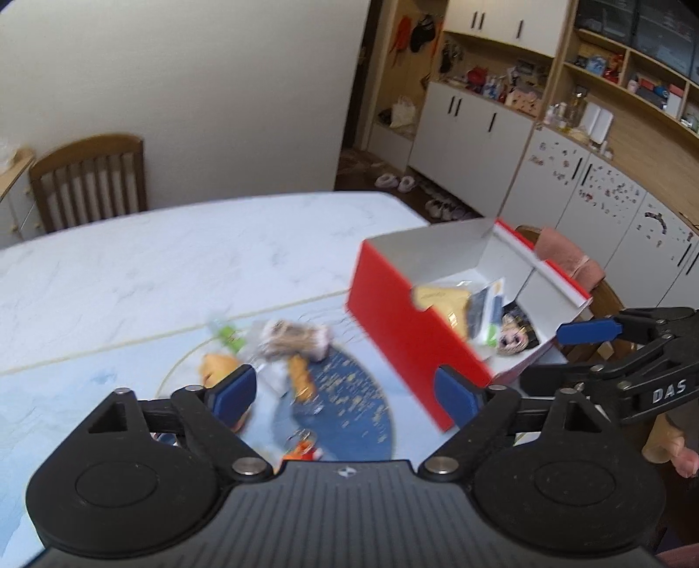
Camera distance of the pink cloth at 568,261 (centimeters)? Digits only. 66.1
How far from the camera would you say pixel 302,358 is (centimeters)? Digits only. 34.8
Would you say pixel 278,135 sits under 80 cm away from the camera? no
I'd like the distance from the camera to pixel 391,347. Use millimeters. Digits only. 367
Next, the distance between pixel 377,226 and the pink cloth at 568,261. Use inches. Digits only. 19.1
